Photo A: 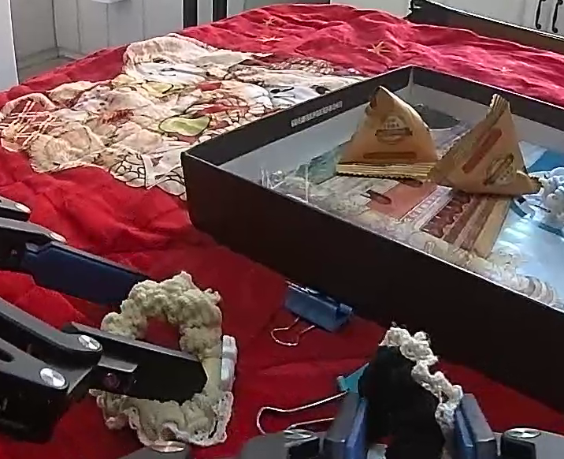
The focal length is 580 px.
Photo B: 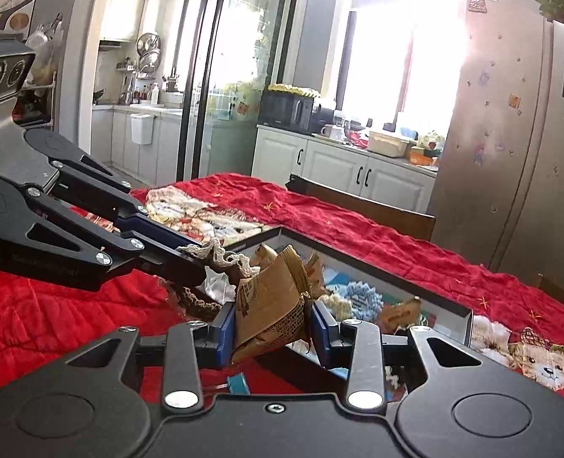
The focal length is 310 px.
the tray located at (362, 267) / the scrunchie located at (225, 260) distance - 29.2cm
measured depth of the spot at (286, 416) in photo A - 20.2cm
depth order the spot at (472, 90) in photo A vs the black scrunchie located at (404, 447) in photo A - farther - The spot at (472, 90) in photo A
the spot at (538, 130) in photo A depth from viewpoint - 37.3cm
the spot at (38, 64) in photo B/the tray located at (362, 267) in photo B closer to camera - The tray located at (362, 267) in photo B
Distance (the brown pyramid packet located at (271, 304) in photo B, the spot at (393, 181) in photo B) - 184.0cm
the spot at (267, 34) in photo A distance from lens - 66.8cm
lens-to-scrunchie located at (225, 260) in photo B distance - 18.9cm
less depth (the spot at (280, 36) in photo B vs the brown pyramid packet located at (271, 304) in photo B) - The brown pyramid packet located at (271, 304) in photo B
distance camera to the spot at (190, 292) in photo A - 21.3cm
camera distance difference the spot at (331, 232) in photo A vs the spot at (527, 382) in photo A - 3.9cm
